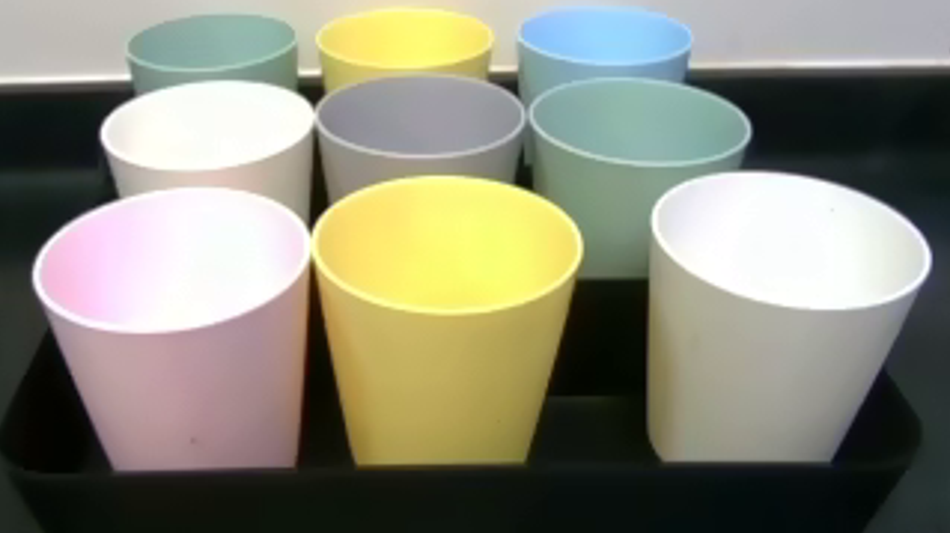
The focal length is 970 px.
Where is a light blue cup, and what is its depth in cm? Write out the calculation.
Position in the image: (603, 46)
Edges: (518, 58), (689, 35)
Size in pixels = √((689 - 518)² + (58 - 35)²) = 173 px
Real size ≈ 7.5 cm
Depth = focal length × real size / size in pixels = 970 × 7.5 / 173 = 42.1 cm
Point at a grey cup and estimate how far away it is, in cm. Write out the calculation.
Position in the image: (418, 132)
Edges: (321, 143), (526, 122)
Size in pixels = √((526 - 321)² + (143 - 122)²) = 206 px
Real size ≈ 7.4 cm
Depth = focal length × real size / size in pixels = 970 × 7.4 / 206 = 34.8 cm
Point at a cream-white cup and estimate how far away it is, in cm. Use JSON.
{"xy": [784, 317], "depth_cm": 24.4}
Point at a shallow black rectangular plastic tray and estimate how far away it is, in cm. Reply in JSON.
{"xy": [466, 510], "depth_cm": 27.8}
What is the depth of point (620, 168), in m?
0.314
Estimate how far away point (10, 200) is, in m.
0.489
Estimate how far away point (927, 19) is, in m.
0.472
